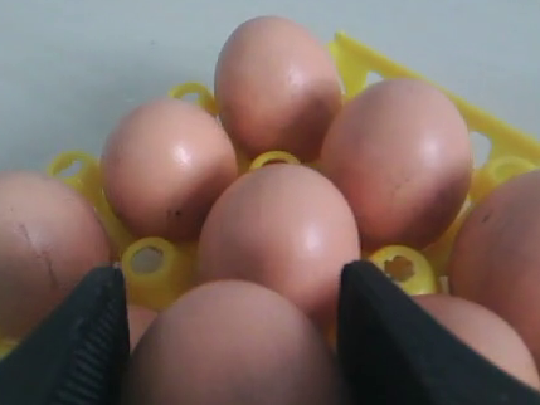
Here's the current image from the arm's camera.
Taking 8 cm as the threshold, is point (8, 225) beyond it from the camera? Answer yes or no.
Yes

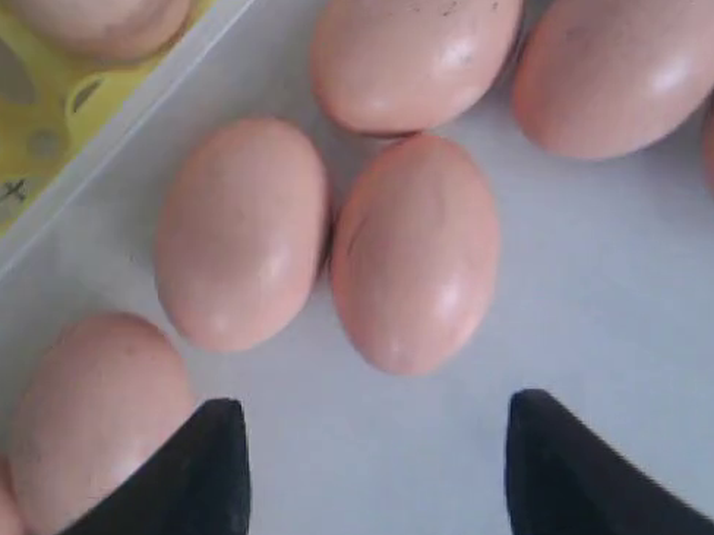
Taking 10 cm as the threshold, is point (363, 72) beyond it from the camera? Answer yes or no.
Yes

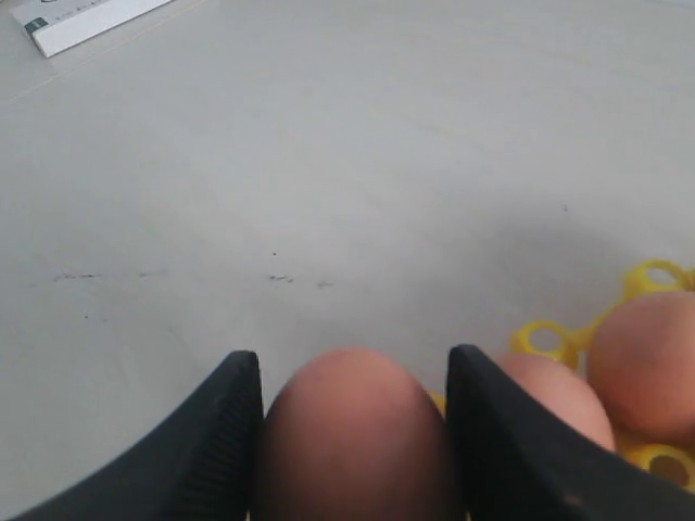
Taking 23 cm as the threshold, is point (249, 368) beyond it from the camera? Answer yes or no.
No

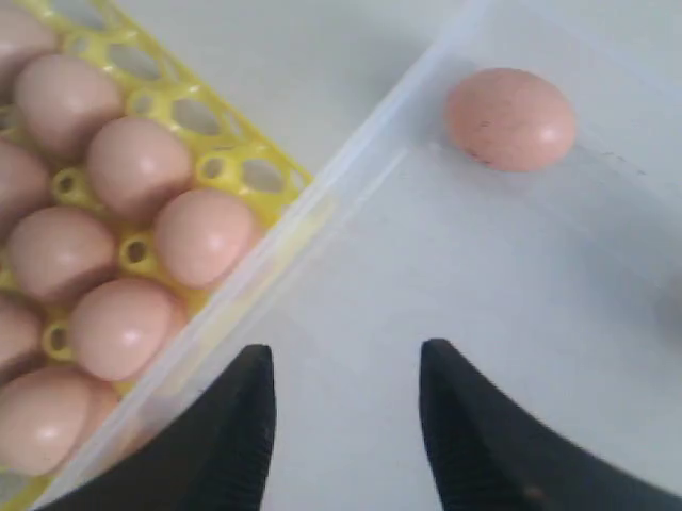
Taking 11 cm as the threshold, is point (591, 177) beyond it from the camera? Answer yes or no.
Yes

